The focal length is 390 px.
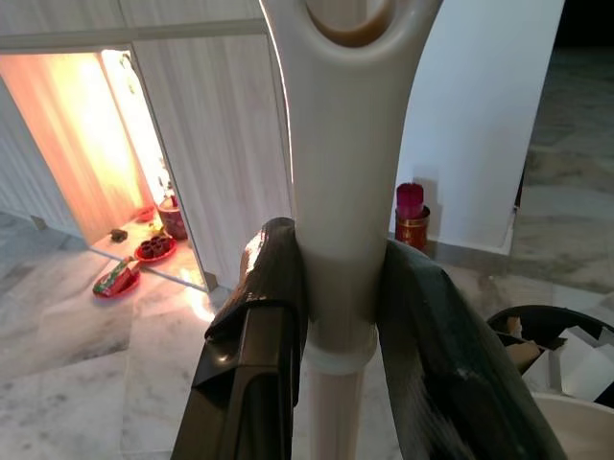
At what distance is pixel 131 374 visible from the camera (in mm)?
1071

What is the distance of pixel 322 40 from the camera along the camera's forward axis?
61mm

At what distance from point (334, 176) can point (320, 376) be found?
0.206 feet

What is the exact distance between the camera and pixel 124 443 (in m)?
0.913

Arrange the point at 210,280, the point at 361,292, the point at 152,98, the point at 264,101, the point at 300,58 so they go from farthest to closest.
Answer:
1. the point at 210,280
2. the point at 152,98
3. the point at 264,101
4. the point at 361,292
5. the point at 300,58

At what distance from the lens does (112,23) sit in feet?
2.938

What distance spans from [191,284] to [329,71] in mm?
1374

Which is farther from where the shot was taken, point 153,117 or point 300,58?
point 153,117

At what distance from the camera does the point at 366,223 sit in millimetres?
79

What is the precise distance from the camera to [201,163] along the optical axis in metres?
0.994

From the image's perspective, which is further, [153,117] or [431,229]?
[431,229]

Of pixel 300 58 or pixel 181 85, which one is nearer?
pixel 300 58

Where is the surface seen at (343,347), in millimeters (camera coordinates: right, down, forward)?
(8, 30, 100)

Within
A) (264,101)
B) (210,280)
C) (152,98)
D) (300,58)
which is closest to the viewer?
(300,58)

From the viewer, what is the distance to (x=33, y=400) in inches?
40.88

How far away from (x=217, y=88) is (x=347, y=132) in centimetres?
85.1

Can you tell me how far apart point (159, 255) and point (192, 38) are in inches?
34.88

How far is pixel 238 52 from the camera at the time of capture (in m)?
0.769

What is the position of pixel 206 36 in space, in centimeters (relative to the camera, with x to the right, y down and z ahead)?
(-21.0, -38.6, 79.1)

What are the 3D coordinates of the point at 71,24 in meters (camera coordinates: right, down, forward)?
(-0.586, -0.498, 0.959)

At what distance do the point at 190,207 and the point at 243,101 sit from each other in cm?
40.8

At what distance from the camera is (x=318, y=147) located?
7.1cm

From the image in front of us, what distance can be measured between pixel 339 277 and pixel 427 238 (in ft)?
4.211
